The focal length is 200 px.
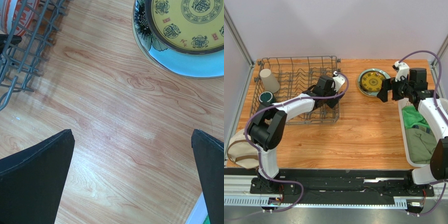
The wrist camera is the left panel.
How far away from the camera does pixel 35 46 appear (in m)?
0.385

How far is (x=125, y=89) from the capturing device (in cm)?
32.6

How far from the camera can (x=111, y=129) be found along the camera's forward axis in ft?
1.082

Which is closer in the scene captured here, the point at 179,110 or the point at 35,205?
the point at 35,205

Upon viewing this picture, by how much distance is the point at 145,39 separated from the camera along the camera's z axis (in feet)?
0.945

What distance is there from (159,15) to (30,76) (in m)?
0.246

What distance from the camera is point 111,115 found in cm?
33.1

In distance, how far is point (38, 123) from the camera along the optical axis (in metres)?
0.375

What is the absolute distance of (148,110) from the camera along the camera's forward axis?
0.312 meters

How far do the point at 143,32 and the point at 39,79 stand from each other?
0.668 ft

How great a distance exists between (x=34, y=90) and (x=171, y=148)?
0.259 metres

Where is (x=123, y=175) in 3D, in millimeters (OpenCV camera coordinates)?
(18, 100, 319)

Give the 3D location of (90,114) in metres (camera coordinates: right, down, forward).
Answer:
(-0.035, 0.003, 0.343)

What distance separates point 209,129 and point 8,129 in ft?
1.145

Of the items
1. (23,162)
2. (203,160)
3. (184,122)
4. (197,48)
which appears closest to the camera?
(23,162)

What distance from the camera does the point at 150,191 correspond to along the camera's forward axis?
0.997 feet

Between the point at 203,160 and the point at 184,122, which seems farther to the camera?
the point at 184,122

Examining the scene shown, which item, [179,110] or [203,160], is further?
[179,110]

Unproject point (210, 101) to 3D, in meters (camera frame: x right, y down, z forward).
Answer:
(0.144, -0.015, 0.283)

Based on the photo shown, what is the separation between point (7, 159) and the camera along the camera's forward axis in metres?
0.097

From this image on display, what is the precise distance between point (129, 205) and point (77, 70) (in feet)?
0.773

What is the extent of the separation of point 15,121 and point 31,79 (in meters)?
0.083

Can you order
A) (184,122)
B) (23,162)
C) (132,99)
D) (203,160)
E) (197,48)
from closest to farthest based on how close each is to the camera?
(23,162) → (203,160) → (197,48) → (184,122) → (132,99)
